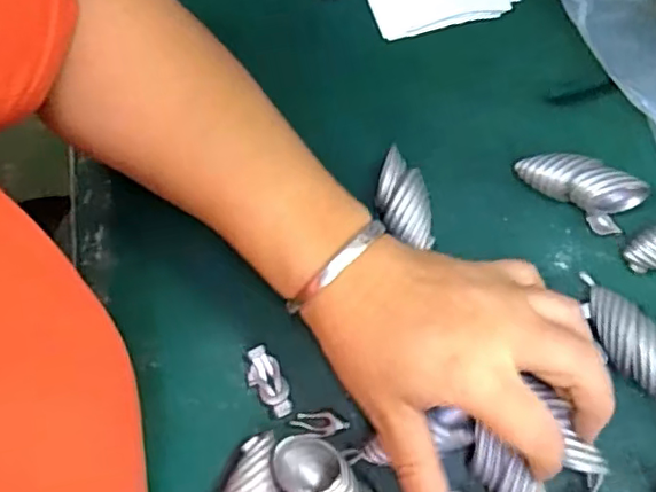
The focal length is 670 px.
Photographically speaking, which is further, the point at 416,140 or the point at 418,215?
the point at 416,140

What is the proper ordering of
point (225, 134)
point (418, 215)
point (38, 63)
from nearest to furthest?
1. point (38, 63)
2. point (225, 134)
3. point (418, 215)

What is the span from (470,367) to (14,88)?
20.2cm

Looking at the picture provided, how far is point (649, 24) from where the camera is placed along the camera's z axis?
368 mm

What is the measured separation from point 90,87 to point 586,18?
26.4 centimetres

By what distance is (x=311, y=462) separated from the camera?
1.043 feet

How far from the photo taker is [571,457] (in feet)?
0.98

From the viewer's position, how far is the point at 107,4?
0.29 metres

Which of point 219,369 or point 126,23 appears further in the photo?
point 219,369

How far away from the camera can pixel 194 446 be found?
13.39 inches

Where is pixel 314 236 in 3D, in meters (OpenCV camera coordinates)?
(-0.005, -0.004, 0.291)

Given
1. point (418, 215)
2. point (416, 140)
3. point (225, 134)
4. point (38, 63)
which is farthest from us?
point (416, 140)

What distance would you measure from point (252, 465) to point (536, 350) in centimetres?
13.4

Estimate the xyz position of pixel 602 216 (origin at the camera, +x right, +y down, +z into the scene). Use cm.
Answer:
(14.8, -1.6, 35.1)

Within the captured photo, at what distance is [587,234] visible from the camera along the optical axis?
1.156 ft

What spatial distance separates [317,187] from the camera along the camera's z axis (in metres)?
0.30

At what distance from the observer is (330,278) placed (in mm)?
292

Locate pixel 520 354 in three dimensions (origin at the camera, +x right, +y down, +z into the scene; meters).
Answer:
(0.079, 0.044, 0.276)

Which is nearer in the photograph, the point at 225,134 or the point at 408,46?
the point at 225,134

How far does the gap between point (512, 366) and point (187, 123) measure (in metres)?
0.17

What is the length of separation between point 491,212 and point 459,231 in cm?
2.1

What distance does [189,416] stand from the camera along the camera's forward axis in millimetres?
343
